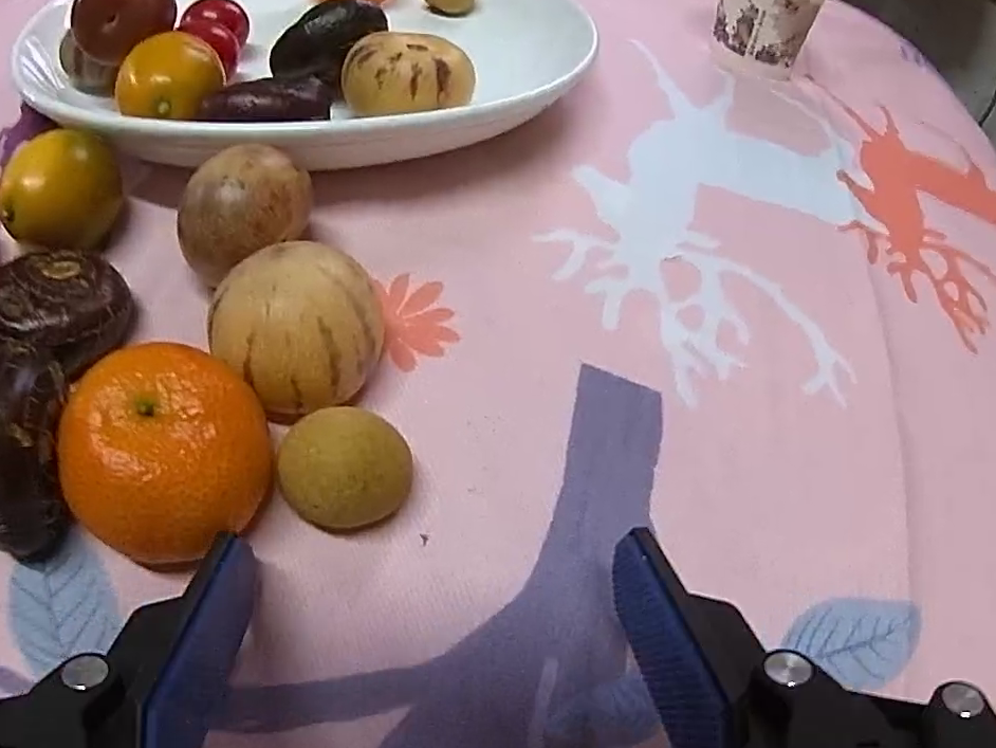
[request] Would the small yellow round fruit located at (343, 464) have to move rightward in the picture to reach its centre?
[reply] Yes.
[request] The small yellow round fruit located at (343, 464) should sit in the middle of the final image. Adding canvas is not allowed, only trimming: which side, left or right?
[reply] Right.
